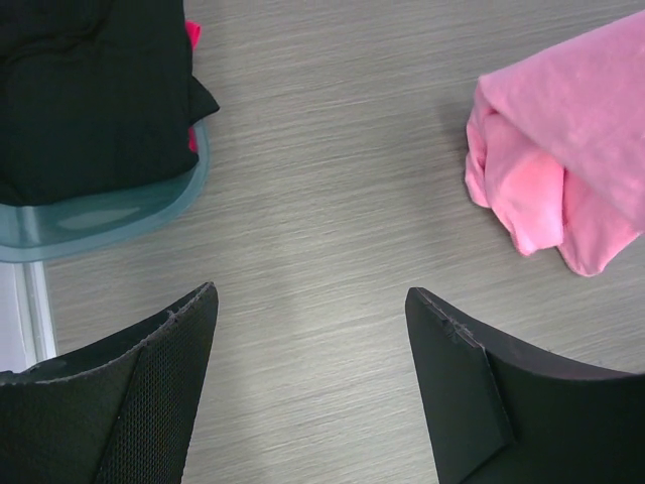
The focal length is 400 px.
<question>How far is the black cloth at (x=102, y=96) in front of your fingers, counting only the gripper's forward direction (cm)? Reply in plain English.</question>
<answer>It's 28.2 cm.</answer>
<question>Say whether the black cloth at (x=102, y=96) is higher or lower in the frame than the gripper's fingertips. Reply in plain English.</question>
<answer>The black cloth at (x=102, y=96) is higher in the frame.</answer>
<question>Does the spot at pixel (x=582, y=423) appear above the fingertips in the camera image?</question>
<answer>No.</answer>
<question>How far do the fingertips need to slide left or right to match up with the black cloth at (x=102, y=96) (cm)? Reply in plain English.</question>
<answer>Looks like 21.4 cm to the left.</answer>
